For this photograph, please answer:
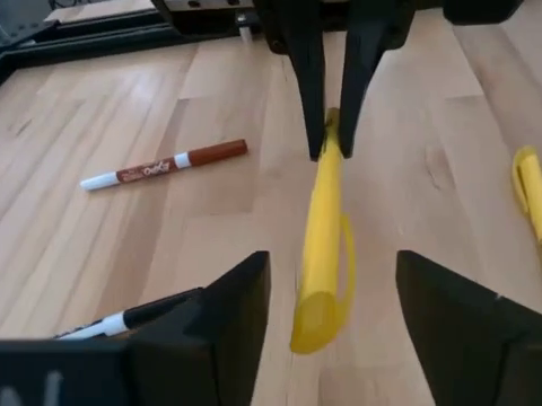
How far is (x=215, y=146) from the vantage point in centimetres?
29.9

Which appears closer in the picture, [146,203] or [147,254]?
[147,254]

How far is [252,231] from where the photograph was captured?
247mm

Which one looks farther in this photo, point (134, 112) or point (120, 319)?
point (134, 112)

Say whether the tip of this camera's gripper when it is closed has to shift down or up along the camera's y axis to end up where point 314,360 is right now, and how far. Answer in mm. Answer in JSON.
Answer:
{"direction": "down", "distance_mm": 61}

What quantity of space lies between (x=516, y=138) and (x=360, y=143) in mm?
112

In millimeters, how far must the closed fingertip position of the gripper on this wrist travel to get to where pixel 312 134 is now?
77

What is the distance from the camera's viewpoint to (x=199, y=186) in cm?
28.5

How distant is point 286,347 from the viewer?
0.633ft

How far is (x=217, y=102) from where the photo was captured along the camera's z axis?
0.354 metres

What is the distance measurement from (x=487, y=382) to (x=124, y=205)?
275 mm

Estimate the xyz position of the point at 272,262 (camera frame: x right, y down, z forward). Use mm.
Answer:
(2, 37, 228)

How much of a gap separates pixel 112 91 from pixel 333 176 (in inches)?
13.53

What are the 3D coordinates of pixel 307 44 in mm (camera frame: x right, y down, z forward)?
(17, -72, 164)

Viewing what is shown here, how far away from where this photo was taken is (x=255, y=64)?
38.5 centimetres

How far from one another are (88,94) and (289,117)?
0.788 feet

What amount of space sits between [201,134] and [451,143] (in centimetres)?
20.5

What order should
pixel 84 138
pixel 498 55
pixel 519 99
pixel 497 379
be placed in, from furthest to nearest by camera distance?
pixel 84 138 > pixel 498 55 > pixel 519 99 > pixel 497 379

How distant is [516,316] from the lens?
0.205ft

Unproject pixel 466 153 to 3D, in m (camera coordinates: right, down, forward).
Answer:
(0.140, -0.035, 0.249)

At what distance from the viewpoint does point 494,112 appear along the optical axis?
10.63 inches

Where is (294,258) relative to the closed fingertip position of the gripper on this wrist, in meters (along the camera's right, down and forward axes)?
(-0.005, 0.015, 0.118)

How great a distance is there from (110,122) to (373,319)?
0.310 meters

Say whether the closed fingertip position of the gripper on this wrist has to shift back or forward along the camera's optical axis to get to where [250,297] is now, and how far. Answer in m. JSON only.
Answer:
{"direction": "back", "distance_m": 0.029}

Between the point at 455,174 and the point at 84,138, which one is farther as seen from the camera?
the point at 84,138

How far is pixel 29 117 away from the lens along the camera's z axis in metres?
0.408

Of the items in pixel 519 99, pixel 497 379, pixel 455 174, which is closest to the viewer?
pixel 497 379
